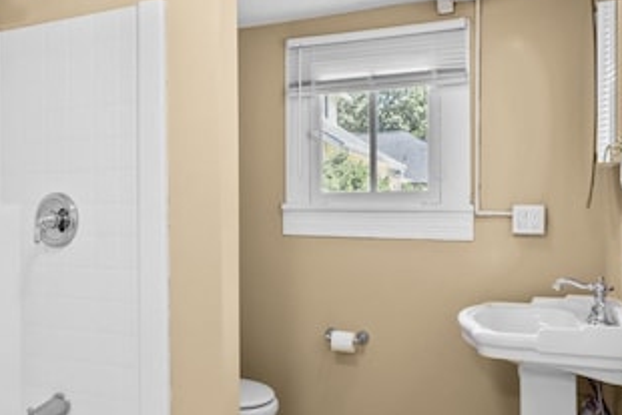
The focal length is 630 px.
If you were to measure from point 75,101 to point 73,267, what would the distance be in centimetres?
55

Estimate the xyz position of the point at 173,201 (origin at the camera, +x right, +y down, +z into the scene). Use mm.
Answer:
(-427, -18, 1919)

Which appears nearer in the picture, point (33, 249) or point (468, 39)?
point (33, 249)

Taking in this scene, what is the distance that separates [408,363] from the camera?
3.04 metres

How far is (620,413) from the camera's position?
96.4 inches

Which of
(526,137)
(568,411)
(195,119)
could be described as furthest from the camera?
(526,137)

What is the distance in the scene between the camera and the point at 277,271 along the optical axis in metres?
3.24

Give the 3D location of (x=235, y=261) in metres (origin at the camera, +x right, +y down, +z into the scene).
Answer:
(-0.24, 0.17, 1.99)

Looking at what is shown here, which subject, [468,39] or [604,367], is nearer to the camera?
[604,367]

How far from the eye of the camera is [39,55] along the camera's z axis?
2072 mm

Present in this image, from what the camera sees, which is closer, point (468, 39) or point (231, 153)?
point (231, 153)

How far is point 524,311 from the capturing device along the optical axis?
2.70 metres

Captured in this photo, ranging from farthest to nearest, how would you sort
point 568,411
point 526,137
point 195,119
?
1. point 526,137
2. point 568,411
3. point 195,119

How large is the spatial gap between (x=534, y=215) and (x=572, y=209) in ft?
0.48

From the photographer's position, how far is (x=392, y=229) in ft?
10.1

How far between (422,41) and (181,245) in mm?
1671

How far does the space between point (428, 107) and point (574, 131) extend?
0.60m

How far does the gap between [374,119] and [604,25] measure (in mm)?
1063

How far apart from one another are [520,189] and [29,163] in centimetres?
204

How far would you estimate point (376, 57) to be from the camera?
3.09 metres

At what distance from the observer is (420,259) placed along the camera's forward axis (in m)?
3.03

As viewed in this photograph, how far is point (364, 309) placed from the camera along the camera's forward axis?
3.10 metres

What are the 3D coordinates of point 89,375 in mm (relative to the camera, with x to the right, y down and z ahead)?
(-732, 557, 1990)
